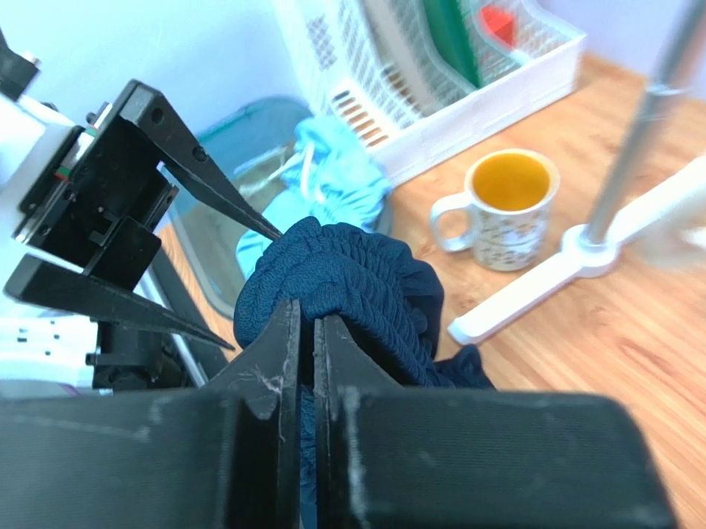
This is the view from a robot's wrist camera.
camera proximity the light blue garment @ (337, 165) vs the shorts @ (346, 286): The shorts.
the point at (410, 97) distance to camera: 640 mm.
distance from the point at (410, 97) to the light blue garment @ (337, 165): 149 mm.
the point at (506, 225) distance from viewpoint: 504 mm.
